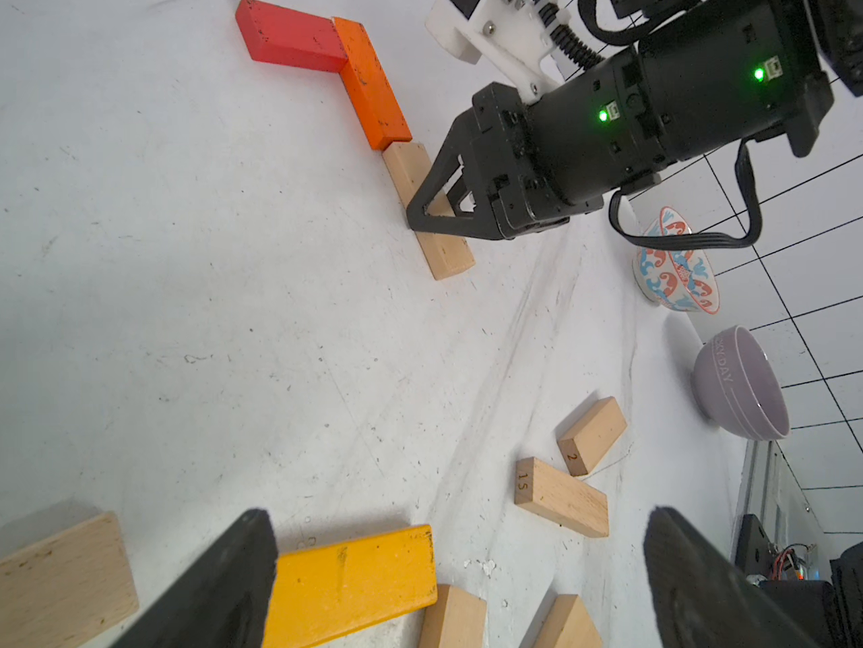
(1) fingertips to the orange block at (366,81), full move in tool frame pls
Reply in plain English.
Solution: In gripper coordinates, the offset from the fingertips to the orange block at (366,81) is 0.054m to the left, 0.057m up and 0.259m forward.
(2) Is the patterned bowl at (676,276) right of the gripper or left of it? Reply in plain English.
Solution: In this image, the patterned bowl at (676,276) sits on the gripper's right.
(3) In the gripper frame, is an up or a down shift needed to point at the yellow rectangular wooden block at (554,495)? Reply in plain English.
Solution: In the gripper's own frame, the vertical direction toward the yellow rectangular wooden block at (554,495) is down.
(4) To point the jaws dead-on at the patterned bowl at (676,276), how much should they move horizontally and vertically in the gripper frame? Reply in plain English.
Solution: In the gripper frame, pointing the fingers straight at the patterned bowl at (676,276) calls for a shift of 0.230m to the right and 0.125m down.
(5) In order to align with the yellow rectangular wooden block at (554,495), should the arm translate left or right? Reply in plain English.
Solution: In this image, the yellow rectangular wooden block at (554,495) sits on the gripper's right.
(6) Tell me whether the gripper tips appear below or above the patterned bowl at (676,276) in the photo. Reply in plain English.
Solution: In the photo, the gripper tips are below the patterned bowl at (676,276).
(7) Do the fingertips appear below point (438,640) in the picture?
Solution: No.
